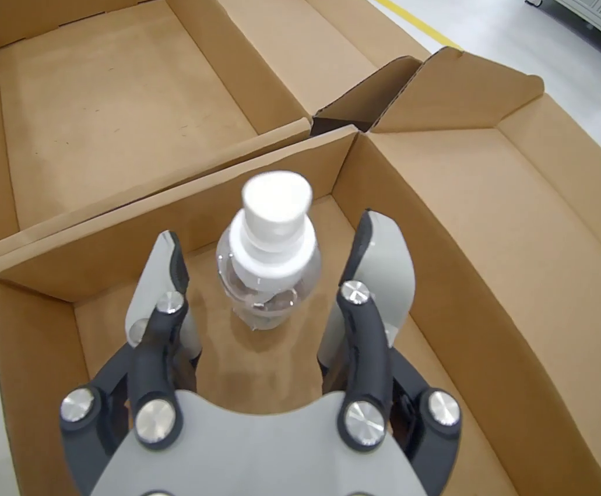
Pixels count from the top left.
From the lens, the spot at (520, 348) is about 13.8 cm away.
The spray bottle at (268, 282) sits 8.5 cm from the camera.
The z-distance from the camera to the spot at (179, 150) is 22.3 cm.
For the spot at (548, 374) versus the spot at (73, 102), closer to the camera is the spot at (548, 374).
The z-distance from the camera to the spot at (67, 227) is 12.5 cm.
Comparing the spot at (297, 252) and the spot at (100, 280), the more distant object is the spot at (100, 280).
